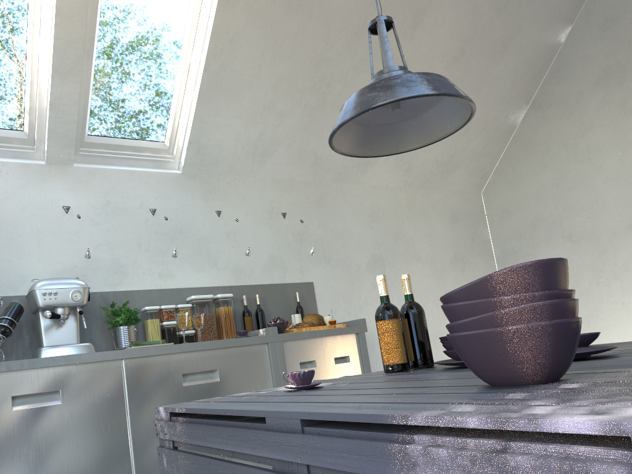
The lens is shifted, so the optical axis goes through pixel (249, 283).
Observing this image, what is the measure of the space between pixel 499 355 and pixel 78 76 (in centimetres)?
318

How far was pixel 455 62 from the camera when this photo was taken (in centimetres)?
457

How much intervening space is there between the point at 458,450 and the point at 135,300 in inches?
127

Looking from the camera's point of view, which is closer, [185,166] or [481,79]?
[185,166]

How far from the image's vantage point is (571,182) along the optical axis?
4966 millimetres

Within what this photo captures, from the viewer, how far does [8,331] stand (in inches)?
117

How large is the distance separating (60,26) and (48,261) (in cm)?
142

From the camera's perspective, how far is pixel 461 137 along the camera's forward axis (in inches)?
203

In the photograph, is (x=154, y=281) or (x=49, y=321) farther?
(x=154, y=281)

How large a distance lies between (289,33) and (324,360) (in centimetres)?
230

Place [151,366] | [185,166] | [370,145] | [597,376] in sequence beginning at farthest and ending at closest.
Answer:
[185,166], [151,366], [370,145], [597,376]

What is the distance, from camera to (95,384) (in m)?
2.96

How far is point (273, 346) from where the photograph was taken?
3.52 meters

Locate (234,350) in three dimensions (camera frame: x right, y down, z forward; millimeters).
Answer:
(-96, 428, 3406)

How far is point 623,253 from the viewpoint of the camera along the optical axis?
4622 mm

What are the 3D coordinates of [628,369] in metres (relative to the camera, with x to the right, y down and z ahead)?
(0.69, 0.16, 0.98)

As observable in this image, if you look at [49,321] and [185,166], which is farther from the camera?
[185,166]

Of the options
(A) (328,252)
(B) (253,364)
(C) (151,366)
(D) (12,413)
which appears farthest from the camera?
(A) (328,252)

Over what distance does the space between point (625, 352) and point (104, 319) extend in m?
2.90

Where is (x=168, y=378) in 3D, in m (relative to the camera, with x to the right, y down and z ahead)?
(-0.48, 0.56, 3.16)

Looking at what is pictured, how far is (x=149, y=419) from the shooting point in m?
3.06

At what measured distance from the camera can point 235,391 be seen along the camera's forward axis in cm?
335

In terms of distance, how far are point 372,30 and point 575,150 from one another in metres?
4.16
